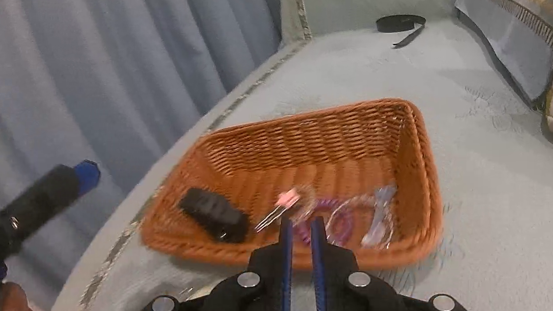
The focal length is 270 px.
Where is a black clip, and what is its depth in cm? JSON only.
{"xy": [215, 212], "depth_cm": 23.5}
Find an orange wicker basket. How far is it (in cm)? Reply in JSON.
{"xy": [348, 139], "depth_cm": 31.0}
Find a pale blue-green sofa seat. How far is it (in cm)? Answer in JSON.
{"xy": [503, 228], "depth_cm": 19.6}
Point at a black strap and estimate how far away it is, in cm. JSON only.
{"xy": [399, 26], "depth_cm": 80.1}
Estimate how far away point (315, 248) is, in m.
0.100
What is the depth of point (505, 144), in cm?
27.4
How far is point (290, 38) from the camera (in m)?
1.090
